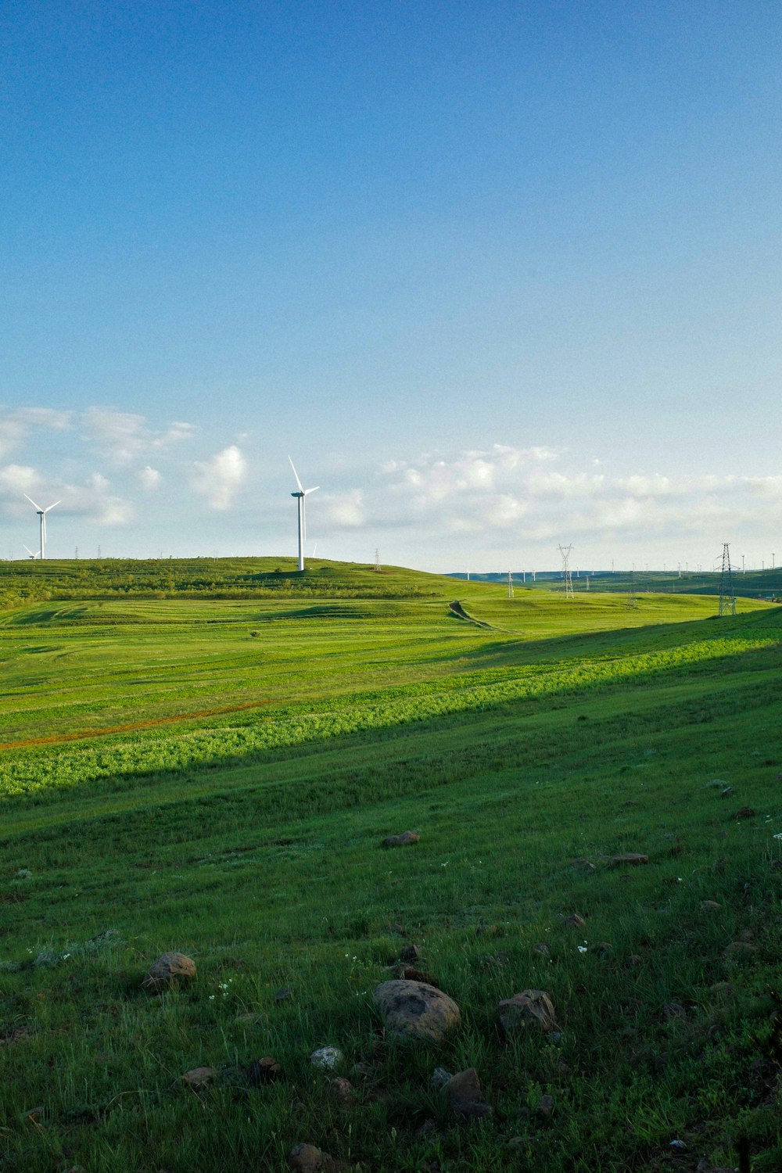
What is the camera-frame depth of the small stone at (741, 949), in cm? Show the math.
Opposite edges: (722, 951), (756, 949)
Physical span across the view ≈ 33.2 cm
Span in pixels = √((756 − 722)² + (951 − 949)²) = 34 px
Focal length ≈ 770 px
Distance = focal length × physical span ÷ span in pixels = 770 × 33.2 ÷ 34 = 751.9 cm
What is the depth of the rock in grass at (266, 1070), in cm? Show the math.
Opposite edges: (247, 1070), (281, 1070)
Physical span across the view ≈ 29.8 cm
Span in pixels = 281 − 247 = 34 px
Distance = focal length × physical span ÷ span in pixels = 770 × 29.8 ÷ 34 = 674.9 cm
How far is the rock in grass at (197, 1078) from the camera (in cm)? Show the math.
Opposite edges: (183, 1084), (217, 1072)
Physical span across the view ≈ 31.0 cm
Span in pixels = √((217 − 183)² + (1084 − 1072)²) = 36 px
Distance = focal length × physical span ÷ span in pixels = 770 × 31.0 ÷ 36 = 663.1 cm
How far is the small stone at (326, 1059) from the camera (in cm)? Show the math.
Opposite edges: (310, 1058), (343, 1058)
Physical span across the view ≈ 29.5 cm
Span in pixels = 343 − 310 = 33 px
Distance = focal length × physical span ÷ span in pixels = 770 × 29.5 ÷ 33 = 688.3 cm
